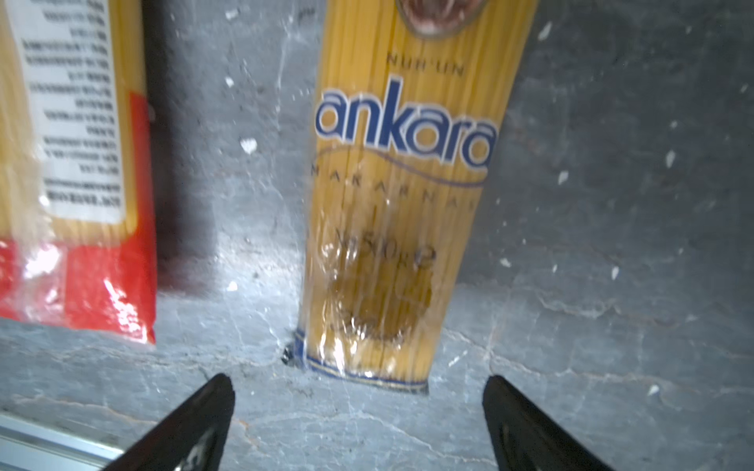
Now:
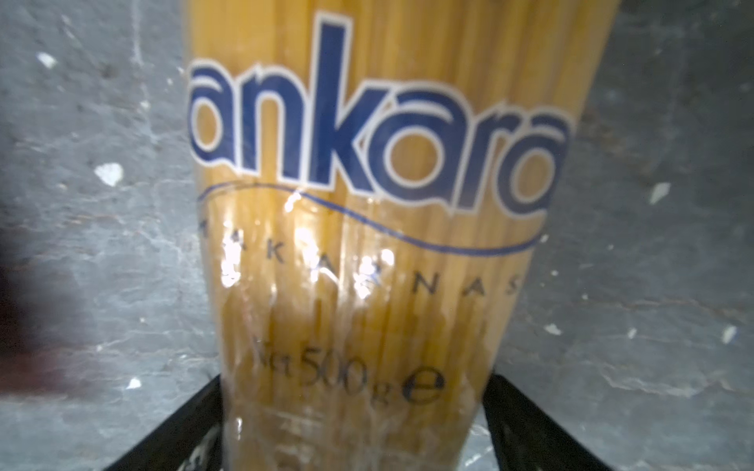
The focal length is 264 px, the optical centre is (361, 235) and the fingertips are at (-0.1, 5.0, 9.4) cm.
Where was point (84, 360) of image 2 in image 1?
[204, 266]
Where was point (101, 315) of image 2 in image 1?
[222, 235]
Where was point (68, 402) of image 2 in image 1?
[185, 298]
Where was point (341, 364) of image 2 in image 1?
[383, 242]
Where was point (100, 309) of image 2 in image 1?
[223, 231]
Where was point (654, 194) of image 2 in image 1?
[560, 178]
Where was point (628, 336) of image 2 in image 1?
[552, 270]
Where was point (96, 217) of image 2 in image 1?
[235, 171]
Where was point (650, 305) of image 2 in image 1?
[564, 249]
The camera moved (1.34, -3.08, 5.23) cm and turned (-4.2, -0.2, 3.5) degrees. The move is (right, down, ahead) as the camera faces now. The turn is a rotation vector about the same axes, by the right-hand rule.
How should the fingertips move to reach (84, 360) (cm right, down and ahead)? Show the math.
In image 1: (204, 266)
Lens distortion: small
Without the rotation = (204, 266) rotated by (4.2, 0.2, -3.5) degrees = (208, 256)
Parallax in x = 208 - 84 = 124 px
Pixels from centre = 208 - 361 = -153 px
Depth = (focal length * move right - pixels from centre * move ahead) / parallax = (264 * 1.34 - (-153) * 5.23) / 124 = (353.76 - (-800.19)) / 124 = 1153.95 / 124 = 9.3 cm
Right of the camera ~ -9.7 cm
Down from the camera ~ 4.1 cm
Offset = (right, down, depth) - fingertips = (-9.7, 4.1, 9.3) - (-0.1, 5.0, 9.4) = (-9.6, -0.9, -0.1) cm
Is that point where the fingertips would close? no
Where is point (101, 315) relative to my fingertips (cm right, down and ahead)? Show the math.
In image 1: (222, 235)
Lens distortion: small
Without the rotation = (222, 235) rotated by (4.2, 0.2, -3.5) degrees = (223, 224)
Parallax in x = 223 - 101 = 122 px
Pixels from centre = 223 - 361 = -138 px
Depth = (focal length * move right - pixels from centre * move ahead) / parallax = (264 * 1.34 - (-138) * 5.23) / 122 = (353.76 - (-721.74)) / 122 = 1075.5 / 122 = 8.8 cm
Right of the camera ~ -8.7 cm
Down from the camera ~ 2.5 cm
Offset = (right, down, depth) - fingertips = (-8.7, 2.5, 8.8) - (-0.1, 5.0, 9.4) = (-8.6, -2.5, -0.6) cm
Is that point where the fingertips would close? no
